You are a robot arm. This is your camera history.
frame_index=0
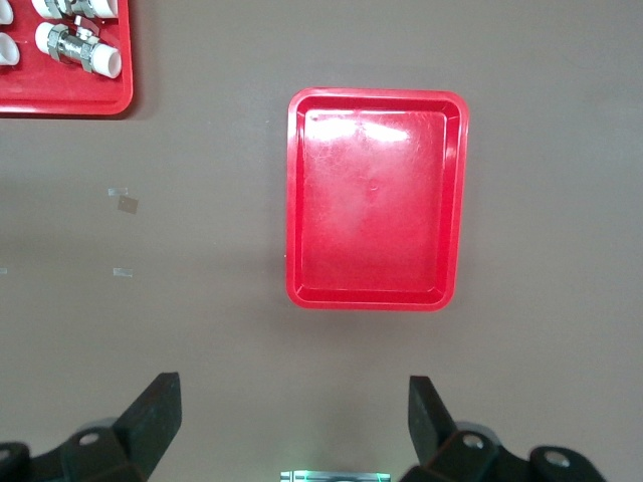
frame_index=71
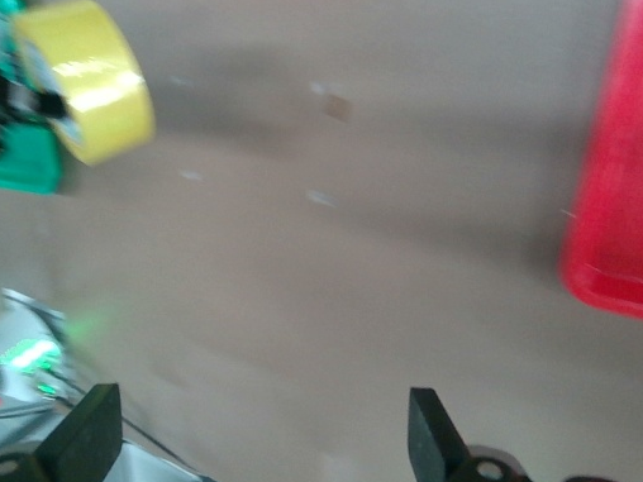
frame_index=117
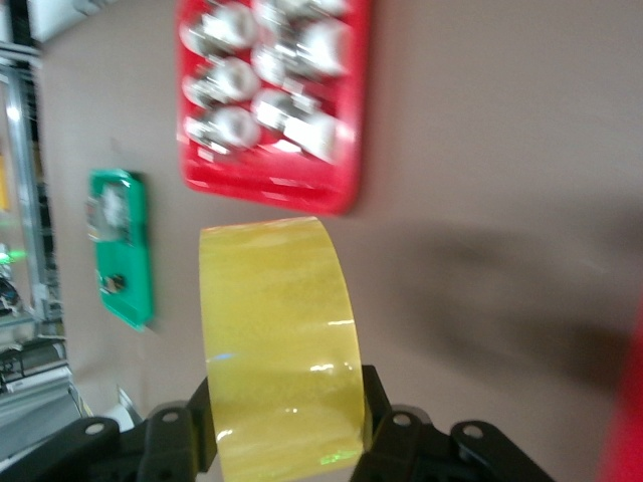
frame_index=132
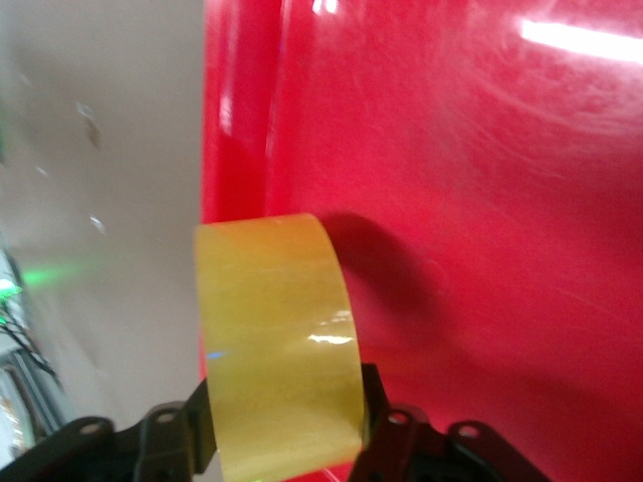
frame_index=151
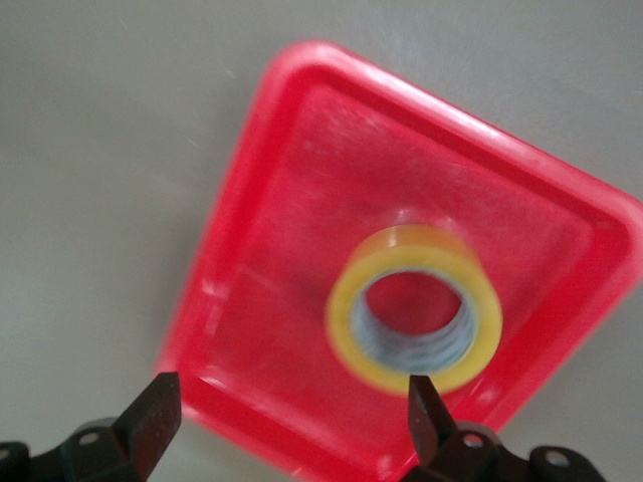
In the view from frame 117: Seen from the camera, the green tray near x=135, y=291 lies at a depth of 80 centimeters.
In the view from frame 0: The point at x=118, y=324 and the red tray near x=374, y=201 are 47 centimeters apart.
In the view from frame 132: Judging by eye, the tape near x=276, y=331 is 12 centimeters from the camera.
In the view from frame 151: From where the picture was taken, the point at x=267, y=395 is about 37 centimeters away.
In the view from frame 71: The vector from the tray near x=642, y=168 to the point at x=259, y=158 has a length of 41 centimeters.
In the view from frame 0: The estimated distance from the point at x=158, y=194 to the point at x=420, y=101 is 42 centimeters.
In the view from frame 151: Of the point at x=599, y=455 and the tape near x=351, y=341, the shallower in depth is the tape near x=351, y=341.
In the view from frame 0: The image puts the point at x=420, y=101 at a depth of 57 centimeters.
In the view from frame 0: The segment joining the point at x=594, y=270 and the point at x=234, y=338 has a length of 61 centimeters.
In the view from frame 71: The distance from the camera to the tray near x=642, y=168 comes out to 44 centimeters.
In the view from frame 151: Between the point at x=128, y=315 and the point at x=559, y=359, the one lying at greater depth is the point at x=128, y=315.
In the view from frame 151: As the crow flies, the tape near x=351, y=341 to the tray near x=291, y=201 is 11 centimeters.
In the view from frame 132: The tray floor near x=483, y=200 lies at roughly 15 centimeters from the camera.
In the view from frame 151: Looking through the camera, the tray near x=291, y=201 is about 30 centimeters away.
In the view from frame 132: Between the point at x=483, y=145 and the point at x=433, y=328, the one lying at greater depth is the point at x=433, y=328.
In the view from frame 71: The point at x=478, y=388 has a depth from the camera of 60 centimeters.
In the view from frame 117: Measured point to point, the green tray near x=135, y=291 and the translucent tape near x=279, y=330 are 78 centimeters apart.
